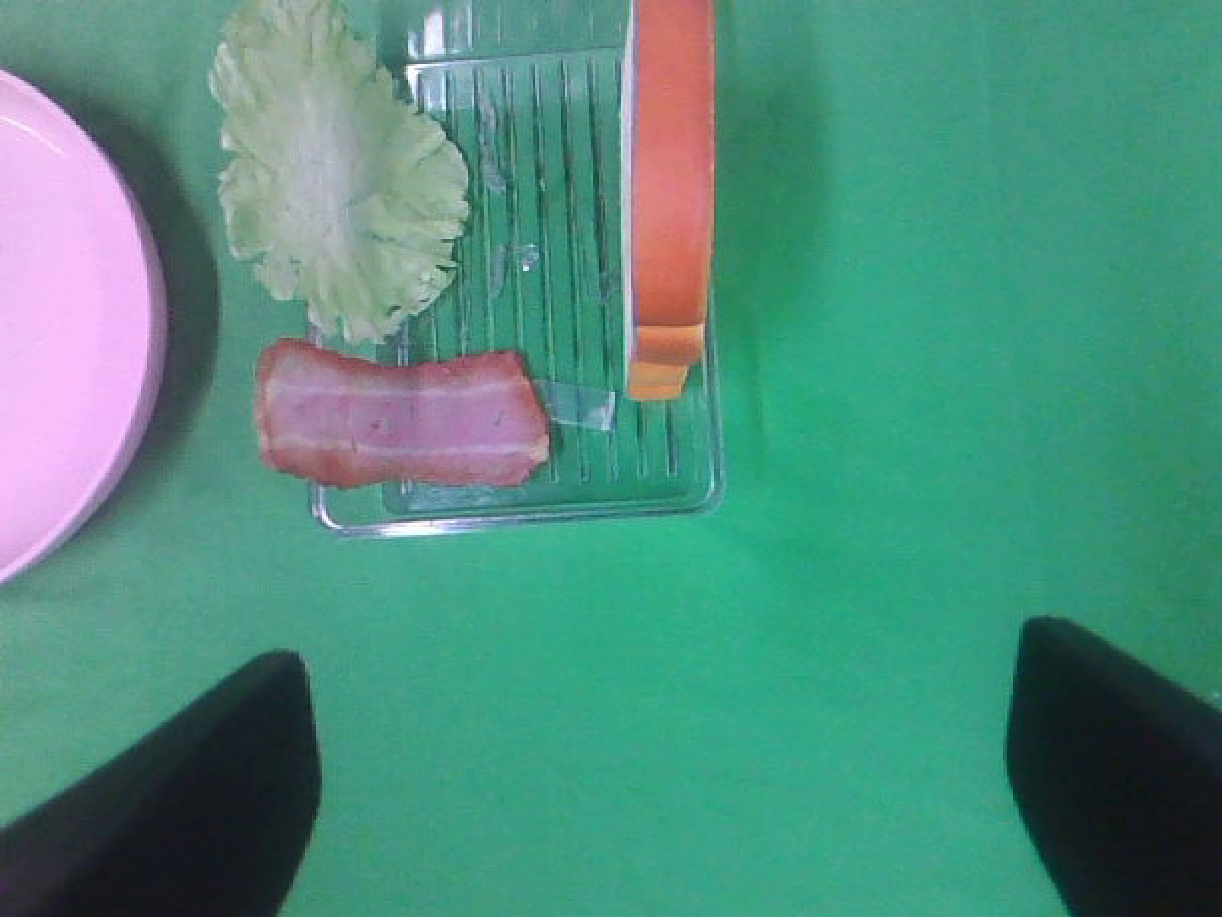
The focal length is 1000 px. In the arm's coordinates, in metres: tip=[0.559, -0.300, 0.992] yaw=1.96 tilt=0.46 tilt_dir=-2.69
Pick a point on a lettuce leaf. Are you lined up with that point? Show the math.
Lettuce leaf: at (346, 181)
Spot straight below the gripper: (646, 595)
Offset right in the image: about -0.105 m
Offset up in the image: about 0.142 m
Image right, in the arm's axes = (cos(yaw), sin(yaw)) = (cos(1.96), sin(1.96)) = (-0.379, 0.925)
Image up, in the arm's axes = (-sin(yaw), cos(yaw)) = (-0.925, -0.379)
Move = offset right * image right + offset up * image up = -0.105 * (-0.379, 0.925) + 0.142 * (-0.925, -0.379) = (-0.092, -0.151) m
Target = tip + move = (0.559, -0.300) + (-0.092, -0.151) = (0.467, -0.451) m
Distance to move = sqrt((-0.092)^2 + (-0.151)^2) = 0.177 m
Lined up (within 0.02 m)? 0.177 >= 0.02, so no
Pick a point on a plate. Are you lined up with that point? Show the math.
Plate: at (83, 292)
Spot straight below the gripper: (646, 595)
Offset right in the image: about -0.202 m
Offset up in the image: about 0.106 m
Image right, in the arm's axes = (cos(yaw), sin(yaw)) = (cos(1.96), sin(1.96)) = (-0.379, 0.925)
Image up, in the arm's axes = (-sin(yaw), cos(yaw)) = (-0.925, -0.379)
Move = offset right * image right + offset up * image up = -0.202 * (-0.379, 0.925) + 0.106 * (-0.925, -0.379) = (-0.021, -0.227) m
Target = tip + move = (0.559, -0.300) + (-0.021, -0.227) = (0.538, -0.527) m
Distance to move = sqrt((-0.021)^2 + (-0.227)^2) = 0.228 m
Lined up (within 0.02 m)? 0.228 >= 0.02, so no
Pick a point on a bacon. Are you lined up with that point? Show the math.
Bacon: at (342, 421)
Spot straight below the gripper: (646, 595)
Offset right in the image: about -0.103 m
Offset up in the image: about 0.058 m
Image right, in the arm's axes = (cos(yaw), sin(yaw)) = (cos(1.96), sin(1.96)) = (-0.379, 0.925)
Image up, in the arm's axes = (-sin(yaw), cos(yaw)) = (-0.925, -0.379)
Move = offset right * image right + offset up * image up = -0.103 * (-0.379, 0.925) + 0.058 * (-0.925, -0.379) = (-0.015, -0.117) m
Target = tip + move = (0.559, -0.300) + (-0.015, -0.117) = (0.544, -0.417) m
Distance to move = sqrt((-0.015)^2 + (-0.117)^2) = 0.118 m
Lined up (within 0.02 m)? 0.118 >= 0.02, so no
